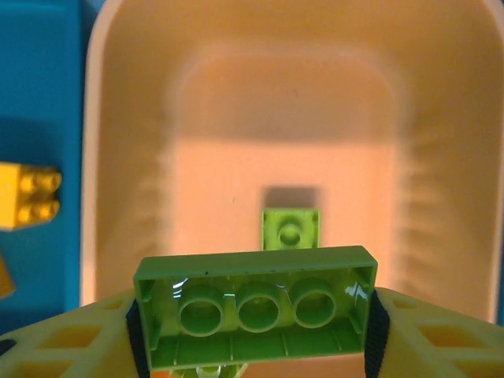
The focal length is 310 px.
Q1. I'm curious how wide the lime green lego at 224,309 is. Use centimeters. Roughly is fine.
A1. My estimate is 3cm.

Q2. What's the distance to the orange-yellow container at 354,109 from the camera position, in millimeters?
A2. The depth is 176mm.

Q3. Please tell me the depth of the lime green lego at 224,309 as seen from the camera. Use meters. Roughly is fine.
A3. Depth: 0.08m.

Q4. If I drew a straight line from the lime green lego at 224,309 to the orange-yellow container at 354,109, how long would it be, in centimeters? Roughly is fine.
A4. Around 14cm.

